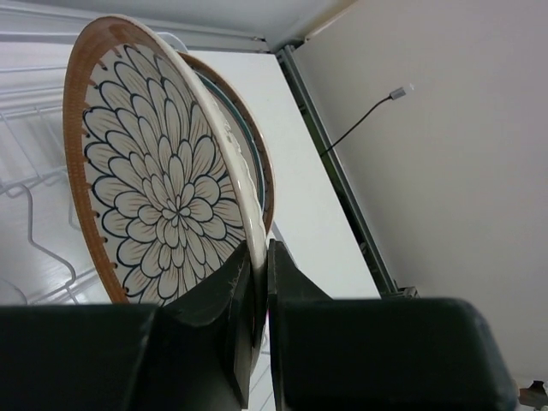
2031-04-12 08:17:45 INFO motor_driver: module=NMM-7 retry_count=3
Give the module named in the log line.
The module named in the log line is NMM-7.
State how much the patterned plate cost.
can't tell from the photo
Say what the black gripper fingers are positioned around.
the edge of a patterned plate
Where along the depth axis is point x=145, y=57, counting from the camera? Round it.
around 0.16 metres
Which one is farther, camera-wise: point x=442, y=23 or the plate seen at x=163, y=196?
point x=442, y=23
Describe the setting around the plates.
The plates are in a white wire rack on a white surface, near a plain pale wall.
